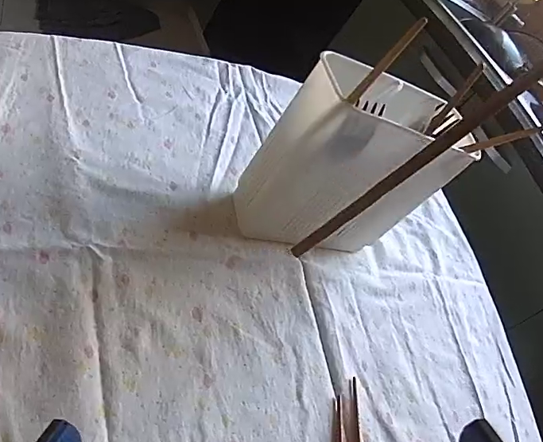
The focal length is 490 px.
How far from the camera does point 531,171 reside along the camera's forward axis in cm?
75.0

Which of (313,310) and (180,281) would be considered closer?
(180,281)

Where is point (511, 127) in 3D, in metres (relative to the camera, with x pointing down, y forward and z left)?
(-0.178, 0.781, -0.420)

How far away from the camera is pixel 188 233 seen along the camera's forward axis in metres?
0.380

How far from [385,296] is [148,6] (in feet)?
6.032

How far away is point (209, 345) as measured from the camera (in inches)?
13.09

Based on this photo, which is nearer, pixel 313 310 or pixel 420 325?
pixel 313 310

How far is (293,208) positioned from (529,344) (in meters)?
0.610

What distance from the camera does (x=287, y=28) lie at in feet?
4.424

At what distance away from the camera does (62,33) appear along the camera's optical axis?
1.552 meters

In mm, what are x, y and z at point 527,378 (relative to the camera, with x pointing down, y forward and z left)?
(264, 748, -457)

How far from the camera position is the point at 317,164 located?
13.26 inches

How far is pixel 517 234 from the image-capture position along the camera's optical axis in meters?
0.781

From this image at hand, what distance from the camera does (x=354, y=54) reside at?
3.696 feet

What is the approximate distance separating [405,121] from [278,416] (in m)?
0.253

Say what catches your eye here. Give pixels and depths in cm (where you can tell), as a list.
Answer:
- long wooden stick (473, 120)
- white floral tablecloth (115, 287): 32.2 cm
- holder (338, 168): 34.3 cm

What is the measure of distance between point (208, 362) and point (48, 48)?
342 mm
